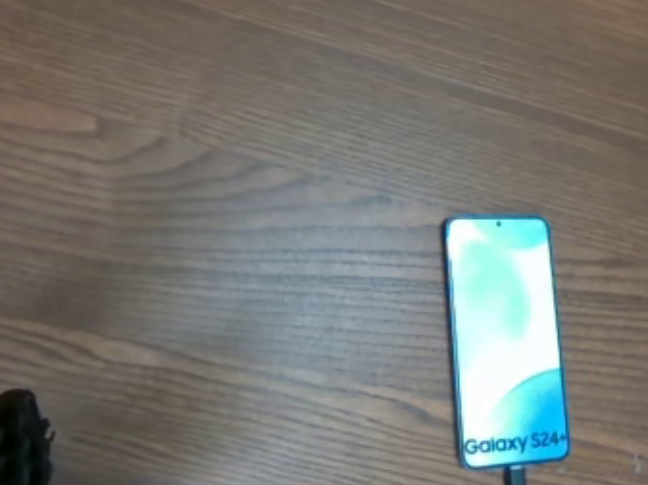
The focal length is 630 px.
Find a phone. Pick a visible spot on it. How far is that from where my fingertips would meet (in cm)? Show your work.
Where the fingertips would meet: pixel (341, 428), depth ~ 9.5 cm
Phone: pixel (510, 389), depth ~ 39.8 cm
Ahead = object depth - fingertip depth = 39.8 - 9.5 = 30.3 cm
Right of the fingertips ~ 10.5 cm
Down from the fingertips ~ 8.3 cm
Straight-line distance = sqrt(ahead**2 + right**2 + down**2) = sqrt(30.3**2 + 10.5**2 + 8.3**2) = 33.1 cm
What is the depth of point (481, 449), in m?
0.387
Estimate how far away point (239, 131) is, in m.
0.393
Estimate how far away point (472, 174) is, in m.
0.429
